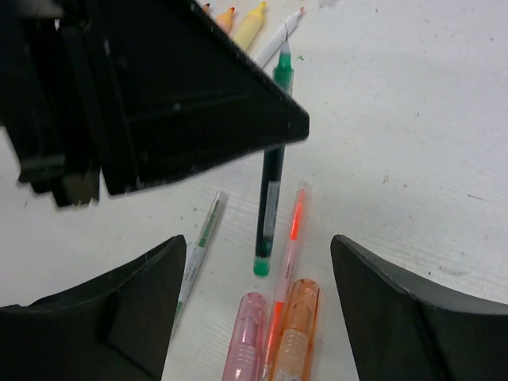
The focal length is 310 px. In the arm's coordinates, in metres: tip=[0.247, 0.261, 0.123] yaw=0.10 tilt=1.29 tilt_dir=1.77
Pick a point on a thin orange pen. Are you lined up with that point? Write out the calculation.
Thin orange pen: pixel (294, 245)
Spot straight below the gripper: (262, 236)
Error right in the picture: about -0.006 m (measured in the arm's xy plane; from this camera angle, the point appears right of the landing spot)
Error up in the picture: about 0.019 m (measured in the arm's xy plane; from this camera angle, the point appears below the landing spot)
Picture right, in the arm's axes = (cos(yaw), sin(yaw)) = (cos(0.10), sin(0.10)) = (0.995, 0.100)
Picture up, in the arm's axes = (-sin(yaw), cos(yaw)) = (-0.100, 0.995)
Move = error right * picture right + error up * picture up = -0.006 * (0.995, 0.100) + 0.019 * (-0.100, 0.995) = (-0.008, 0.018) m
Goal = tip + move = (0.247, 0.261) + (-0.008, 0.018) = (0.239, 0.279) m
Distance to move = sqrt((-0.008)^2 + 0.018^2) = 0.01970 m
Lined up (within 0.02 m)? 0.01970 < 0.02, so yes
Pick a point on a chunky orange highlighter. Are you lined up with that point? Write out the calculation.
Chunky orange highlighter: pixel (294, 360)
Spot straight below the gripper: (262, 236)
Error right in the picture: about -0.007 m (measured in the arm's xy plane; from this camera angle, the point appears right of the landing spot)
Error up in the picture: about -0.064 m
Picture right, in the arm's axes = (cos(yaw), sin(yaw)) = (cos(0.10), sin(0.10)) = (0.995, 0.100)
Picture up, in the arm's axes = (-sin(yaw), cos(yaw)) = (-0.100, 0.995)
Move = error right * picture right + error up * picture up = -0.007 * (0.995, 0.100) + (-0.064) * (-0.100, 0.995) = (-0.001, -0.064) m
Goal = tip + move = (0.247, 0.261) + (-0.001, -0.064) = (0.246, 0.197) m
Distance to move = sqrt((-0.001)^2 + (-0.064)^2) = 0.064 m
Lined up (within 0.02 m)? 0.064 >= 0.02, so no
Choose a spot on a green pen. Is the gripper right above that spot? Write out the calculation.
Green pen: pixel (282, 73)
Spot straight below the gripper: (262, 236)
Error right in the picture: about 0.023 m
Error up in the picture: about 0.059 m
Picture right, in the arm's axes = (cos(yaw), sin(yaw)) = (cos(0.10), sin(0.10)) = (0.995, 0.100)
Picture up, in the arm's axes = (-sin(yaw), cos(yaw)) = (-0.100, 0.995)
Move = error right * picture right + error up * picture up = 0.023 * (0.995, 0.100) + 0.059 * (-0.100, 0.995) = (0.017, 0.061) m
Goal = tip + move = (0.247, 0.261) + (0.017, 0.061) = (0.264, 0.322) m
Distance to move = sqrt(0.017^2 + 0.061^2) = 0.063 m
Lined up (within 0.02 m)? 0.063 >= 0.02, so no
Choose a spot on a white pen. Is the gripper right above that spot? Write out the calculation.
White pen: pixel (290, 24)
Spot straight below the gripper: (262, 236)
Error right in the picture: about 0.000 m
Error up in the picture: about 0.255 m
Picture right, in the arm's axes = (cos(yaw), sin(yaw)) = (cos(0.10), sin(0.10)) = (0.995, 0.100)
Picture up, in the arm's axes = (-sin(yaw), cos(yaw)) = (-0.100, 0.995)
Move = error right * picture right + error up * picture up = 0.000 * (0.995, 0.100) + 0.255 * (-0.100, 0.995) = (-0.026, 0.254) m
Goal = tip + move = (0.247, 0.261) + (-0.026, 0.254) = (0.221, 0.515) m
Distance to move = sqrt((-0.026)^2 + 0.254^2) = 0.255 m
Lined up (within 0.02 m)? 0.255 >= 0.02, so no
